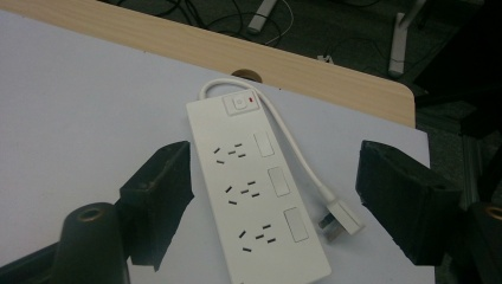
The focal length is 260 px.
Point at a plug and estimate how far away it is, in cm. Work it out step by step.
Position in the image: (340, 221)
Opposite edges: (328, 203), (345, 231)
Size in the image = √((345 - 328)² + (231 - 203)²) = 33 px
Actual size ≈ 3.3 cm
Distance from the camera = focal length · actual size / size in the image = 260 · 3.3 / 33 = 26.0 cm
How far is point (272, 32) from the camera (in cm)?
136.2
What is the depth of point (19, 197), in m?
0.259
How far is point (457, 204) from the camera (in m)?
0.065
